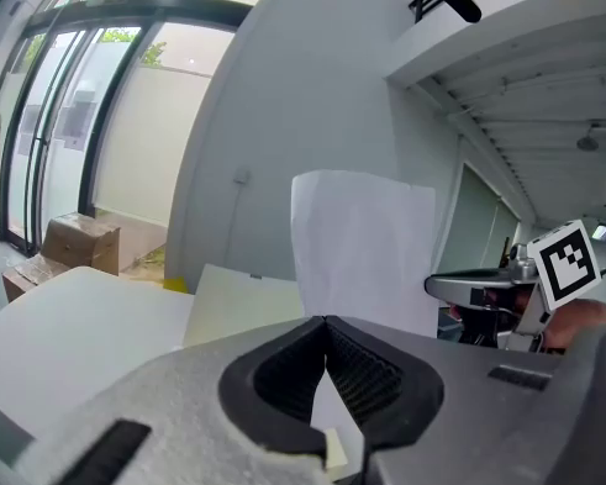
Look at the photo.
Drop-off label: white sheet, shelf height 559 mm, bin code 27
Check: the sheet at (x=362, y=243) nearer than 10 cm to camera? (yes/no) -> no
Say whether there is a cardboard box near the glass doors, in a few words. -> Yes, there is.
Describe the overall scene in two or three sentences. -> A gripper with black, textured fingers is in the foreground, and a white sheet that looks like paper stands upright just beyond it. On the left are a white surface, a cardboard box and glass doors with dark frames. On the right, a hand is near another device carrying a black-and-white square marker, in a room with pale walls and a white ceiling.
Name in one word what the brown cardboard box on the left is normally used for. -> Storage
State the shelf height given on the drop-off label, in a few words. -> 559 mm
